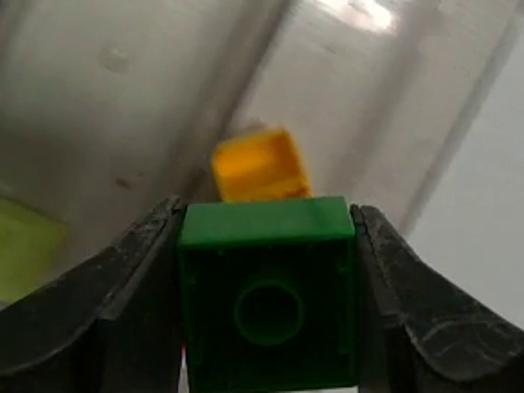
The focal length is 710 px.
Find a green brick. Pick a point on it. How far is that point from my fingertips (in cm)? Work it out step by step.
Where the fingertips would meet: pixel (272, 220), depth: about 14.9 cm
Green brick: pixel (269, 282), depth: about 12.2 cm
Forward = object depth - fingertip depth = 12.2 - 14.9 = -2.7 cm
Right of the fingertips: about 0.0 cm
Down from the fingertips: about 0.8 cm
Distance = sqrt(forward^2 + right^2 + down^2) = sqrt((-2.7)^2 + 0.0^2 + 0.8^2) = 2.8 cm
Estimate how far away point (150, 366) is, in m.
0.103
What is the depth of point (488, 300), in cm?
34.4
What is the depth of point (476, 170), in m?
0.327
